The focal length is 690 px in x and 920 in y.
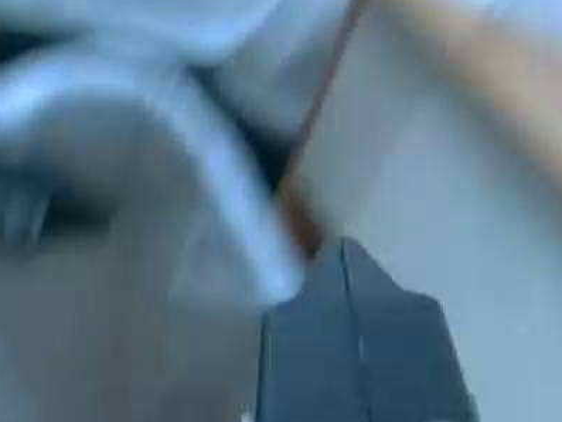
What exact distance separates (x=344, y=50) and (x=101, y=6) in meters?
0.211

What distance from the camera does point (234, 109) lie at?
2.194 feet

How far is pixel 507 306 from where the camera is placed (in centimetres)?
46.4

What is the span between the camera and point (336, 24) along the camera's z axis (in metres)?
0.648

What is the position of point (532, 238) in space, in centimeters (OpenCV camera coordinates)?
(16.5, 1.4, 44.8)

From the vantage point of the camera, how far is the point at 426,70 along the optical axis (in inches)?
20.72

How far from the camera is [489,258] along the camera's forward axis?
0.476m

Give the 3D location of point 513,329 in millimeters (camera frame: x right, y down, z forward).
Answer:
(156, 60, 459)

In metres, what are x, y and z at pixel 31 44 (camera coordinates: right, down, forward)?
(-0.197, -0.099, 0.547)

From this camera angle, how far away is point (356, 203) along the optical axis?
0.589 metres

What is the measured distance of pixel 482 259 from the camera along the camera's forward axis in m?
0.481

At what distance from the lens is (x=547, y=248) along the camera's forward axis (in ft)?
1.446

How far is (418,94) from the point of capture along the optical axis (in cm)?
53.2
